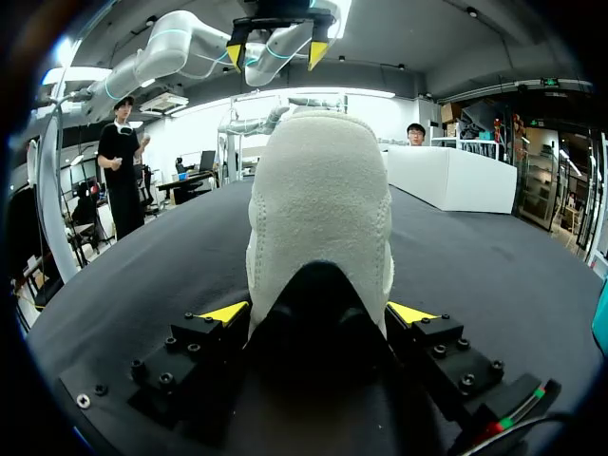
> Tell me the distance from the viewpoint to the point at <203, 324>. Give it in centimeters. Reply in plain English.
In this image, the depth of the point at <203, 324> is roughly 6.7 cm.
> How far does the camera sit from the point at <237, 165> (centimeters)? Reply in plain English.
The point at <237, 165> is at a depth of 210.4 cm.
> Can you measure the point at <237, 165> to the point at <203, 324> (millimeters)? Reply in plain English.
The vector from the point at <237, 165> to the point at <203, 324> has a length of 2372 mm.
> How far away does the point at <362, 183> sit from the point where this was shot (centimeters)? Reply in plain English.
Looking through the camera, the point at <362, 183> is about 8.3 cm away.
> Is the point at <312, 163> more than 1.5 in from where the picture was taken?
yes
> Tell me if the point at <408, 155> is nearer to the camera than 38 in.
yes
